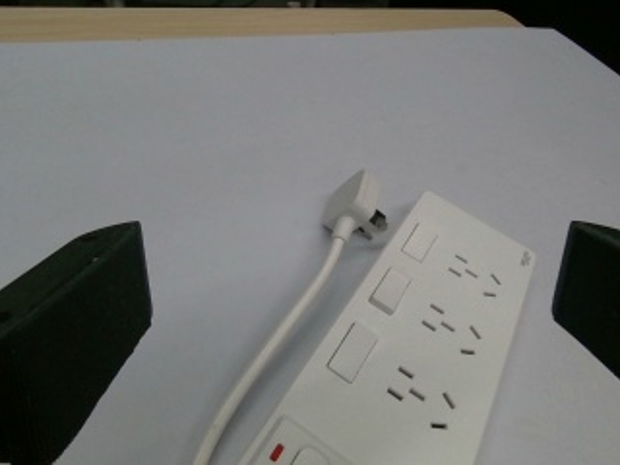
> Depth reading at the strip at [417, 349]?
210 mm
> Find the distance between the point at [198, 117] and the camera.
325 mm
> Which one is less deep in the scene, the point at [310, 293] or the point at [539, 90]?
the point at [310, 293]
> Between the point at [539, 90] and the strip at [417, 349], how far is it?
415 mm
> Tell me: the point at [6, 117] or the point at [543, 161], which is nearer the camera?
the point at [6, 117]
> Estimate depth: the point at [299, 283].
251 mm
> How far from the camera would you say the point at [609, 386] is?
248 mm
